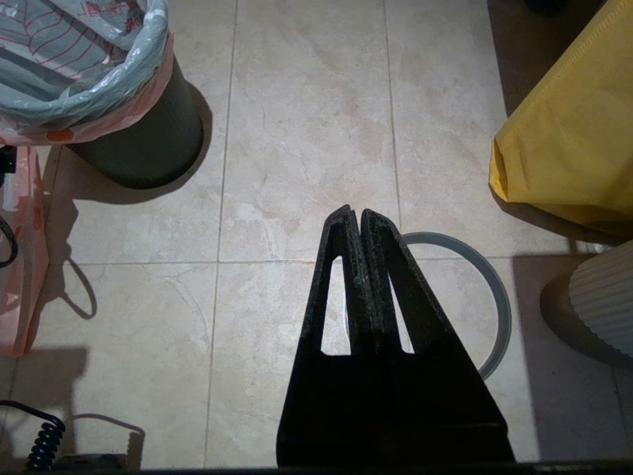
How far back from the lens is pixel (421, 82), in cm?
Answer:
79.0
If I drew a straight line from pixel (90, 227) to the bin at (151, 142), how long would it be, in cm?
Answer:
21.8
Compared with pixel (364, 150), is the bin at (151, 142) closer to the camera?
Answer:
Yes.
what is distance between pixel (304, 102) and pixel (364, 150)
(Unit: cm)
Answer:
14.6
Depth reading at pixel (90, 227), in cm?
Answer:
73.4
Distance, pixel (142, 281) to pixel (624, 66), in cm?
Answer:
71.9
